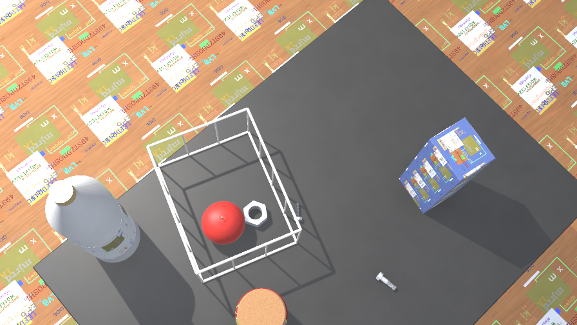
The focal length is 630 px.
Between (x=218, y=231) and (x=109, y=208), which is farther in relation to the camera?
(x=218, y=231)

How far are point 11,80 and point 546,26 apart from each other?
1.61 meters

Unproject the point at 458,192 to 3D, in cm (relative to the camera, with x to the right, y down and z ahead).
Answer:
(30.8, 5.4, 114.3)

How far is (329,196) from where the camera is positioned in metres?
1.13

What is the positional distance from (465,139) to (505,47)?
1.11m

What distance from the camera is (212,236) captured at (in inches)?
41.19

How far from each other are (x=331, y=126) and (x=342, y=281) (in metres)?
0.28

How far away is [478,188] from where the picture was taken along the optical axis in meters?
1.15

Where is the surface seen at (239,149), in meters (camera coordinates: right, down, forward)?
(-0.090, -0.023, 1.148)

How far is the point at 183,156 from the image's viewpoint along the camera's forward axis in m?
1.13

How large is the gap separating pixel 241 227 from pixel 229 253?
0.06m

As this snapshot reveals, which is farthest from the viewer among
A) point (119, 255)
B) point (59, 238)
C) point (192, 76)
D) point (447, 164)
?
point (192, 76)

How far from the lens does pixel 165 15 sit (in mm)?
1907

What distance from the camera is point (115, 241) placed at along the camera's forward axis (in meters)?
0.96

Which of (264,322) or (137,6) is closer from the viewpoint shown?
(264,322)

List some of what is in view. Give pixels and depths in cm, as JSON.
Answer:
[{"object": "bolt", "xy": [385, 280], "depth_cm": 108.0}, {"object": "nut", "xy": [253, 206], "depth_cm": 110.1}, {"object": "box", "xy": [445, 165], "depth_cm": 93.6}, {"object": "bottle", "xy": [91, 218], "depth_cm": 84.5}]

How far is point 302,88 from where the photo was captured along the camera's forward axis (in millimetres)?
1190

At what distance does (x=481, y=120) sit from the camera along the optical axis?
1.19m
